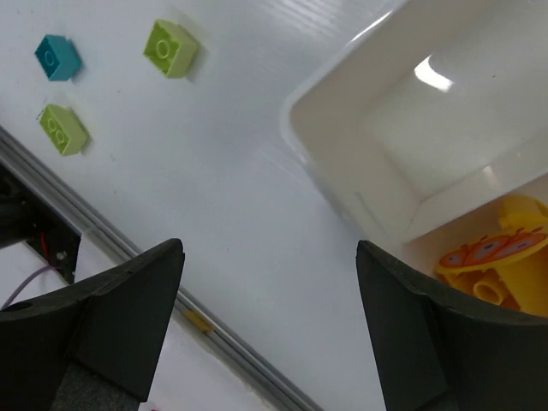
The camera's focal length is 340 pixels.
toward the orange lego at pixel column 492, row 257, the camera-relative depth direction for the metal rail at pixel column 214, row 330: closer
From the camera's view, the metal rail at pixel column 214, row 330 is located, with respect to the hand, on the left.
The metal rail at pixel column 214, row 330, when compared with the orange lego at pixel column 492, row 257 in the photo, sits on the left.
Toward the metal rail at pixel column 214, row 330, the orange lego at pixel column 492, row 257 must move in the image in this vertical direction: down.
